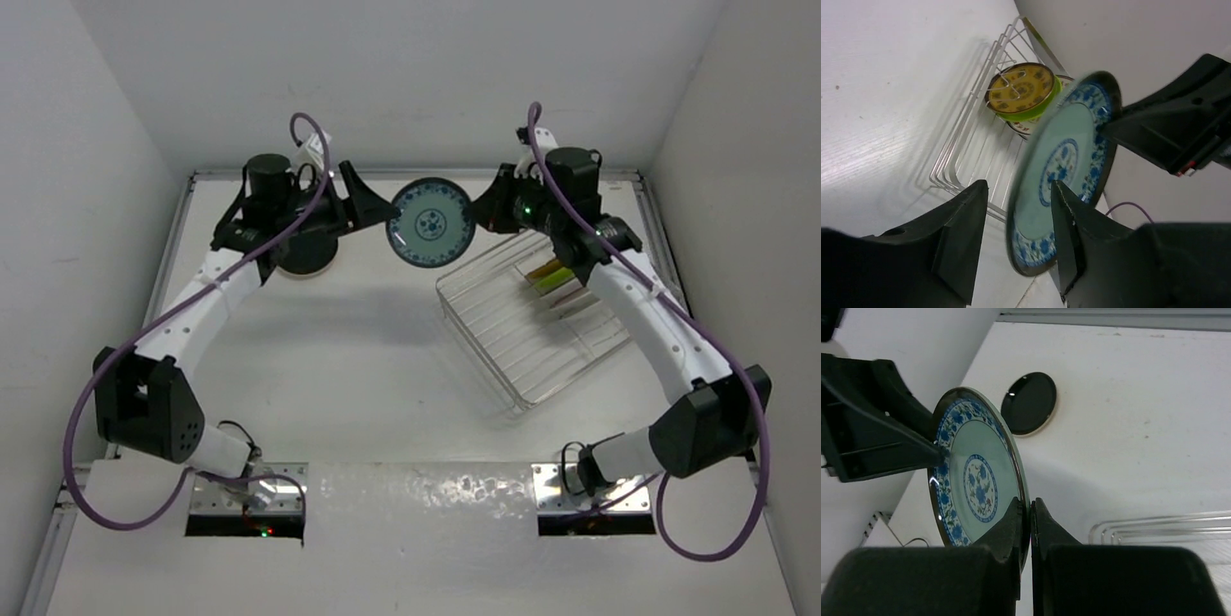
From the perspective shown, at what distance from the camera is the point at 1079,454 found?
1.557 feet

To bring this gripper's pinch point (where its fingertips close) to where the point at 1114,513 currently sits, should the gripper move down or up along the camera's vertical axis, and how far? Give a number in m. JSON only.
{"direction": "down", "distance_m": 0.060}

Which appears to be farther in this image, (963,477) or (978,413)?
(963,477)

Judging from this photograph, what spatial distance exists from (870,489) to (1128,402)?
791 mm

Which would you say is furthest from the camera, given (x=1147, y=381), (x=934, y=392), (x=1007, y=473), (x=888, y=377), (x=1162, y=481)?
(x=934, y=392)

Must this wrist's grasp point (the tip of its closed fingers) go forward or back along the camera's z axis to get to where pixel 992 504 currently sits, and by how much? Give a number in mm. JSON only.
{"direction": "forward", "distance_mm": 32}

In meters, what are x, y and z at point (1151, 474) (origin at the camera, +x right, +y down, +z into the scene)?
(0.203, 0.018, 0.396)

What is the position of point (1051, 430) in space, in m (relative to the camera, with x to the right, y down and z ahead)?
(0.056, -0.070, 0.524)

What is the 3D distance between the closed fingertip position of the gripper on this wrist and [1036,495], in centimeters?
35.4

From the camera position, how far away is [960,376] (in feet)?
2.83

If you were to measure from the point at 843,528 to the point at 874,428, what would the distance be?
771 millimetres

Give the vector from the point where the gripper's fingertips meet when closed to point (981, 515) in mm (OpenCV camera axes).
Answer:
(-32, 17, 45)

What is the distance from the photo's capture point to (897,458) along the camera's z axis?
210 millimetres

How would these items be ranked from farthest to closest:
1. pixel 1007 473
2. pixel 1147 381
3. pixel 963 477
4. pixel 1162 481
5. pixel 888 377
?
1. pixel 1147 381
2. pixel 1162 481
3. pixel 888 377
4. pixel 963 477
5. pixel 1007 473

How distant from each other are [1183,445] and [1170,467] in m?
0.04

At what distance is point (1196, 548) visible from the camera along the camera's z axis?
0.34m

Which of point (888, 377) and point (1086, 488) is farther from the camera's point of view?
point (1086, 488)

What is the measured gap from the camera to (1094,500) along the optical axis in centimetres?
43.5

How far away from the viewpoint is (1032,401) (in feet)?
1.83

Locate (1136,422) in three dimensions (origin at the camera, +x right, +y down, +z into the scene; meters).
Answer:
(0.195, -0.071, 0.433)

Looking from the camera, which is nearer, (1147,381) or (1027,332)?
(1147,381)

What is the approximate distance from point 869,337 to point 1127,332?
2.068 feet

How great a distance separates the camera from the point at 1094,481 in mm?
444

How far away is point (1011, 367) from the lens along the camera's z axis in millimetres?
647

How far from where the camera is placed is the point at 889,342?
68.1cm

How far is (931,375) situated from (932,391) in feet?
0.16

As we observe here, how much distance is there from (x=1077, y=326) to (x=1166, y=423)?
31.8cm
